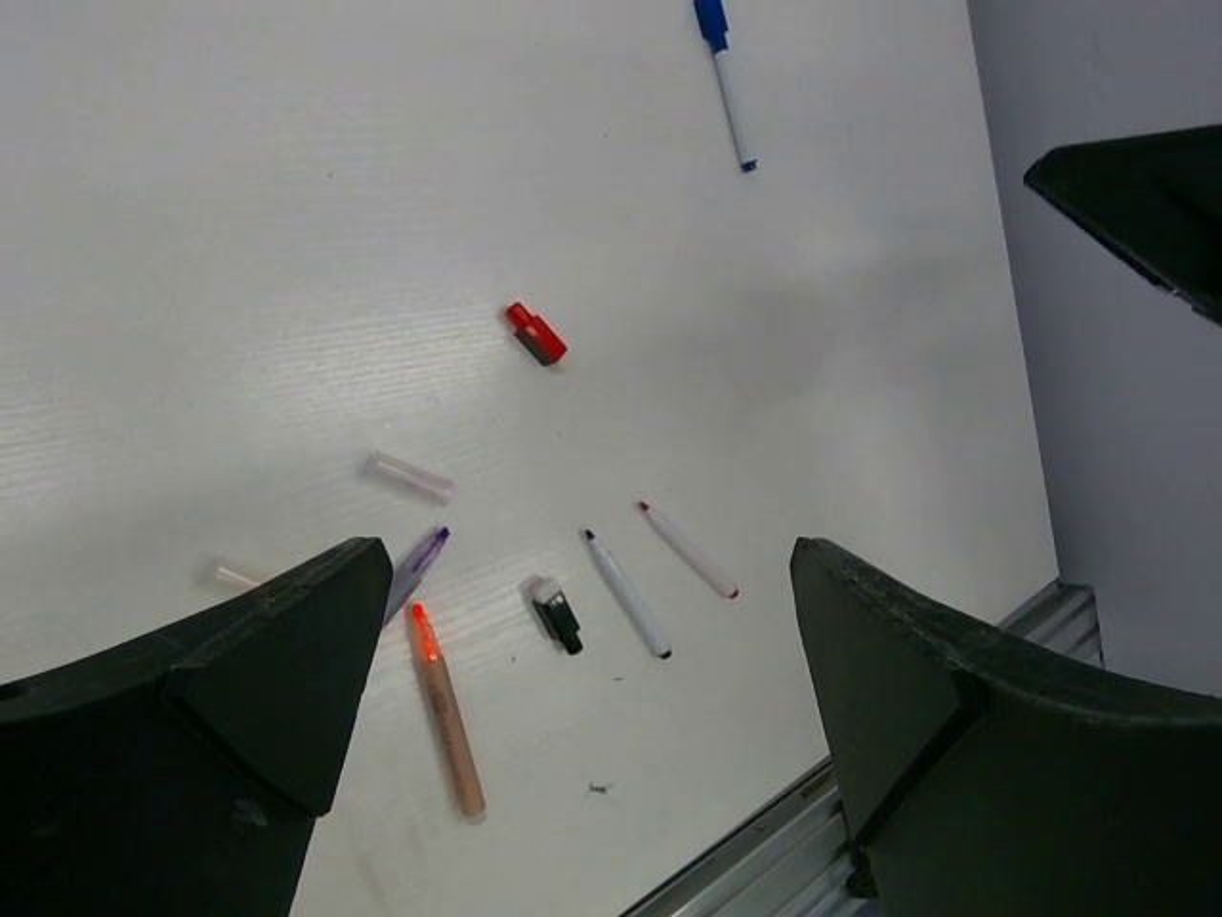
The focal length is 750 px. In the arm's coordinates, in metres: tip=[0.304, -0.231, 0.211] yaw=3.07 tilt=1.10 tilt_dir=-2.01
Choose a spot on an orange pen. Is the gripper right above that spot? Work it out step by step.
Orange pen: pixel (430, 663)
Going straight down, the gripper lands at: (325, 543)
Error right in the picture ≈ 0.047 m
Error up in the picture ≈ -0.054 m
Picture right, in the arm's axes = (cos(yaw), sin(yaw)) = (cos(3.07), sin(3.07)) = (-0.997, 0.072)
Picture up, in the arm's axes = (-sin(yaw), cos(yaw)) = (-0.072, -0.997)
Move = error right × picture right + error up × picture up = 0.047 × (-0.997, 0.072) + (-0.054) × (-0.072, -0.997) = (-0.043, 0.057) m
Goal = tip + move = (0.304, -0.231) + (-0.043, 0.057) = (0.261, -0.174) m
Length of the move = √((-0.043)² + 0.057²) = 0.071 m
Lined up (within 0.02 m)? 0.071 ≥ 0.02, so no
